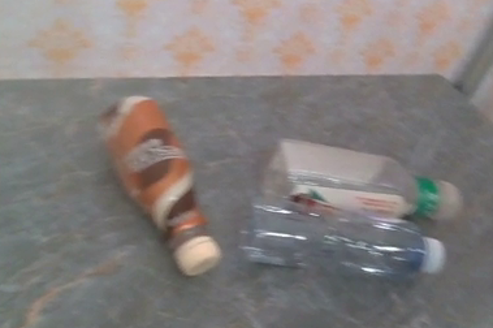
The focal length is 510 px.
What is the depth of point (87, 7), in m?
0.51
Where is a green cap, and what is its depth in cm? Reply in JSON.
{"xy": [427, 198], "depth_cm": 51.2}
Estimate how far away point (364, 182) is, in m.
0.47
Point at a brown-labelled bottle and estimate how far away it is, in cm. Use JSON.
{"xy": [155, 173], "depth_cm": 41.6}
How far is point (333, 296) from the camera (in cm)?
44.1
